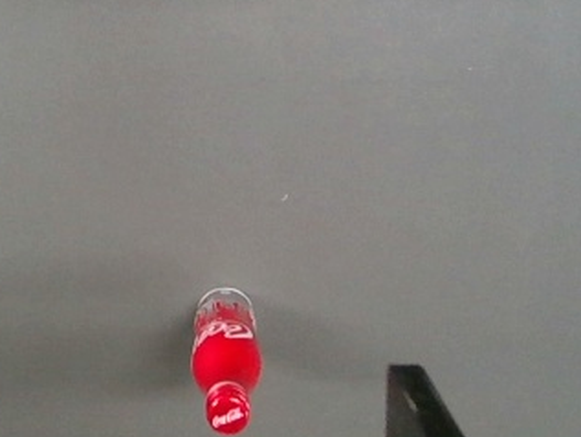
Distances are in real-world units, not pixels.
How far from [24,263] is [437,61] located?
0.40 m

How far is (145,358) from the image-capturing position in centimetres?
65.4

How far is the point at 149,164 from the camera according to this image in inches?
24.44

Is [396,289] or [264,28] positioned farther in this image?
[396,289]

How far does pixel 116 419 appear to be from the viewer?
66.7cm

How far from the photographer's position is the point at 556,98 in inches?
25.19

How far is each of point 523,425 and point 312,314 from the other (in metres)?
0.22

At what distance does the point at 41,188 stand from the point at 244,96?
19.4 centimetres

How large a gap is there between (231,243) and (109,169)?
0.12 m

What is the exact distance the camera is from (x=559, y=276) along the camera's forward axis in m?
0.68

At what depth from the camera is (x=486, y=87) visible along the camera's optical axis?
633 mm

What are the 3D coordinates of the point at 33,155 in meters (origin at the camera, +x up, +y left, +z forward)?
(0.053, 0.221, 0.608)

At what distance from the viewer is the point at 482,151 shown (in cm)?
64.5

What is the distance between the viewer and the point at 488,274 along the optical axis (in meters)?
0.67

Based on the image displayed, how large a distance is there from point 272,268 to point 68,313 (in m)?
0.18

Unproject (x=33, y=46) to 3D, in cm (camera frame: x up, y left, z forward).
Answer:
(14.4, 21.7, 58.9)

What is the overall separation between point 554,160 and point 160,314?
36.7cm

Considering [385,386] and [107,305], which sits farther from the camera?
[385,386]

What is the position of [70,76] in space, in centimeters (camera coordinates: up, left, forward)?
(12.0, 18.7, 59.8)

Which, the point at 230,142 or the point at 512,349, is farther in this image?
the point at 512,349

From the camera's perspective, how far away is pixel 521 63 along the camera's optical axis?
63.1cm
